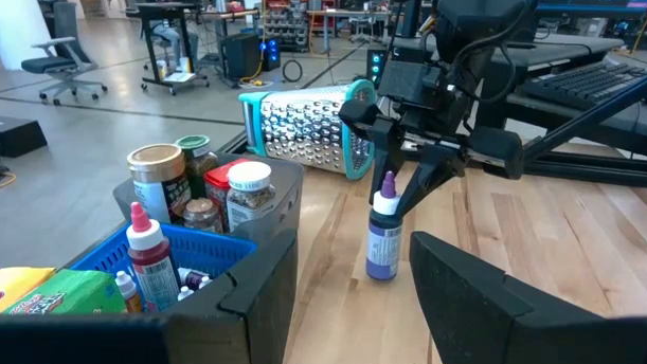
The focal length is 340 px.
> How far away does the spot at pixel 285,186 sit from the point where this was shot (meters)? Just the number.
0.41
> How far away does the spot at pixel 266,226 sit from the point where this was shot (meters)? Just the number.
0.37
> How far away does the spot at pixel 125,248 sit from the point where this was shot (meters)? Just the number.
0.37
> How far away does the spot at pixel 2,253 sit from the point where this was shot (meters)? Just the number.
1.66
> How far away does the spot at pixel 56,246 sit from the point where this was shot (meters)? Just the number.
1.71
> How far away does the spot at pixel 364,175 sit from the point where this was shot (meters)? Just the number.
0.59
